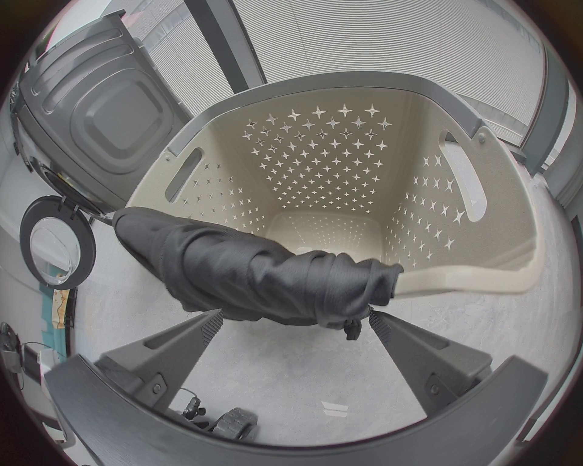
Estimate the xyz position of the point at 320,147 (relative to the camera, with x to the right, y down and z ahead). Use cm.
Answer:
(5.2, -15.4, 26.4)

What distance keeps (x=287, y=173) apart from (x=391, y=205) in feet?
0.786

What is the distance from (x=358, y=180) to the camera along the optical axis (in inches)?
11.99

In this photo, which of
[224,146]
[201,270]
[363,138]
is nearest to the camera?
[201,270]

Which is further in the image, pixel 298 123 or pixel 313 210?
pixel 313 210

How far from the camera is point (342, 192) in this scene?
0.353m

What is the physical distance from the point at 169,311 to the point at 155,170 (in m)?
0.554

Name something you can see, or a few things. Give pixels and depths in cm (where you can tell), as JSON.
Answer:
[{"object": "basket", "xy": [340, 152], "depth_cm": 26.0}, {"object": "garment", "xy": [256, 273]}]

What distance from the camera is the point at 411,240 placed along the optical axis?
0.711ft

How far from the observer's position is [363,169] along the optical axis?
0.905ft

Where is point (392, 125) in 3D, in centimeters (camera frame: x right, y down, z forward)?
(14.9, -15.8, 18.0)

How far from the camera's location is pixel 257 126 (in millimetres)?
250

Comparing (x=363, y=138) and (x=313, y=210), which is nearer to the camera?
(x=363, y=138)

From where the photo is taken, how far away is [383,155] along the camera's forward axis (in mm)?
230

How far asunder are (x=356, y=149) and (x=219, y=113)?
0.250 metres

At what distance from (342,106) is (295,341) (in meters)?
0.478

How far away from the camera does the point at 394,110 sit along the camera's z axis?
0.525ft

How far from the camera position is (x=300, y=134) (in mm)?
248
